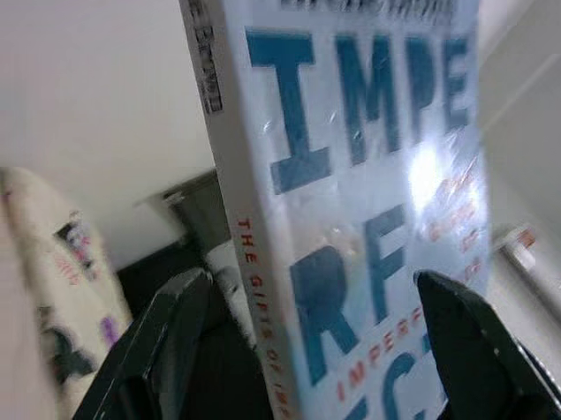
closer one (the surface at (435, 142), the surface at (375, 267)) = the surface at (375, 267)
camera depth of the surface at (19, 296) = 80.8 cm
the surface at (316, 27) distance from lens = 10.5 cm
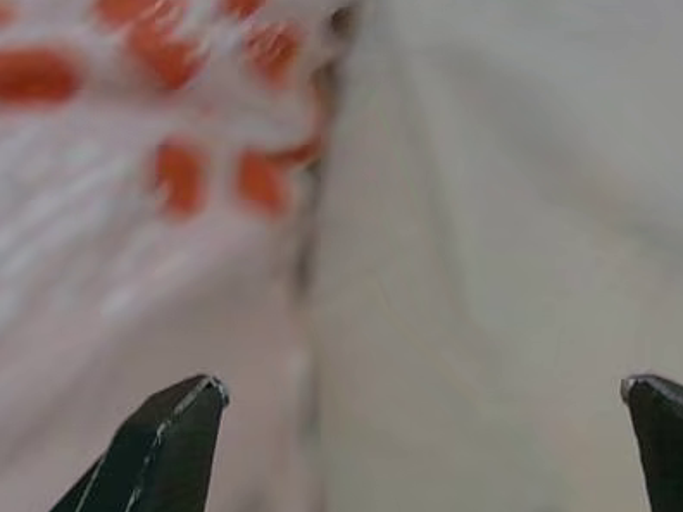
closer one (the surface at (50, 361), the surface at (337, 252)) = the surface at (50, 361)
camera depth of the surface at (447, 409) = 22.5 cm
the surface at (242, 321) distance from lens = 21.1 cm
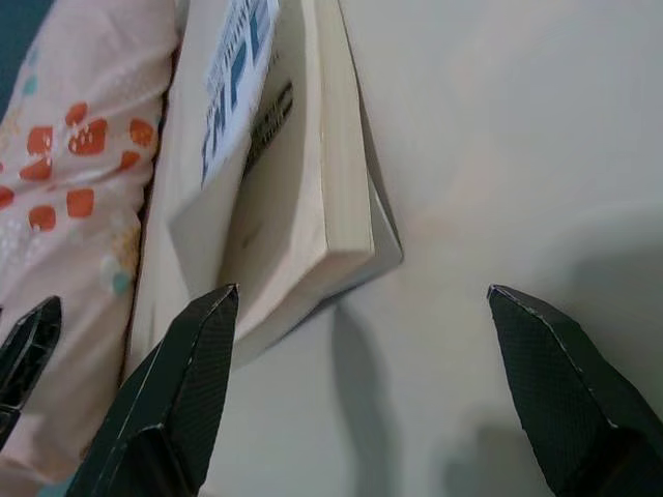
closer one (the surface at (611, 315), the surface at (313, 254)) = the surface at (611, 315)
camera depth of the surface at (217, 408) = 8.5 cm
the surface at (145, 474) distance from lens = 6.4 cm
